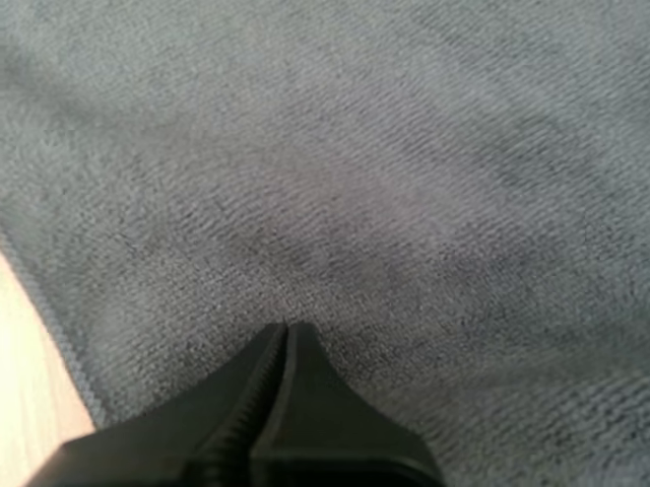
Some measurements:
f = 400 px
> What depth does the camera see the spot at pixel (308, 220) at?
Seen from the camera, the spot at pixel (308, 220) lies at a depth of 15.9cm.
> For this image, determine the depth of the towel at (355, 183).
The image puts the towel at (355, 183) at a depth of 16.1cm.
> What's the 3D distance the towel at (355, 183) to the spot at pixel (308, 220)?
Measured point to point, the towel at (355, 183) and the spot at pixel (308, 220) are 2.5cm apart.
